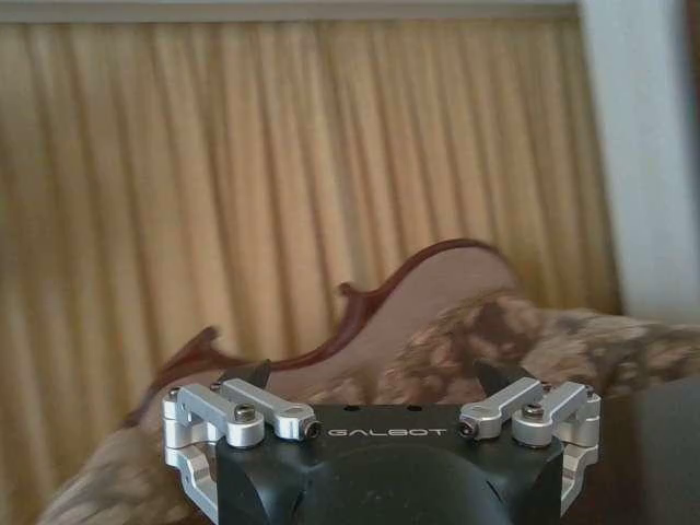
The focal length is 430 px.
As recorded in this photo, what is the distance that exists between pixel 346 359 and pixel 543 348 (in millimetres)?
733

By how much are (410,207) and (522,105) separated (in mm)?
993

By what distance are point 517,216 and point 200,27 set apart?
80.81 inches

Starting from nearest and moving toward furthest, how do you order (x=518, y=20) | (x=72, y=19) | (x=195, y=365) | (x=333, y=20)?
(x=195, y=365), (x=72, y=19), (x=333, y=20), (x=518, y=20)

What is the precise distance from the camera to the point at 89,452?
1.986m

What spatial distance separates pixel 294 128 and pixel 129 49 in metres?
0.864

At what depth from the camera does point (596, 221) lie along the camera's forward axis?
9.103 ft

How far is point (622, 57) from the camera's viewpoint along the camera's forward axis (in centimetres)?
210.2

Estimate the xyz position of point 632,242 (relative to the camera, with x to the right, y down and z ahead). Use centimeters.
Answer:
(145.0, -13.4, 221.2)

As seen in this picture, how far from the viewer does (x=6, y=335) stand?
1.915 m

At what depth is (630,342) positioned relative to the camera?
1312 mm

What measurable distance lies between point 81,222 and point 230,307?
0.792 metres

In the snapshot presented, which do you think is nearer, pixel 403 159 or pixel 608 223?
pixel 403 159

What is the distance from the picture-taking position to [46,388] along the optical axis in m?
1.943

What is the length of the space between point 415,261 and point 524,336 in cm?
52.9

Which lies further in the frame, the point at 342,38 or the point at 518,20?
the point at 518,20

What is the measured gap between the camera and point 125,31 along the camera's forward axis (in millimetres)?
2067

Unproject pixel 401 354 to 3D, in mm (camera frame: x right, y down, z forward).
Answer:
(186, 323, 1609)

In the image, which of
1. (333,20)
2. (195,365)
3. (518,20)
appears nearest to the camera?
(195,365)

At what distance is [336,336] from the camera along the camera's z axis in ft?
5.815

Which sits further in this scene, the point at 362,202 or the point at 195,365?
the point at 362,202

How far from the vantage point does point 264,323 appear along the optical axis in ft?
7.305

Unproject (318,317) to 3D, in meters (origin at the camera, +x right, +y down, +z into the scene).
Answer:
(-0.175, 0.261, 2.275)
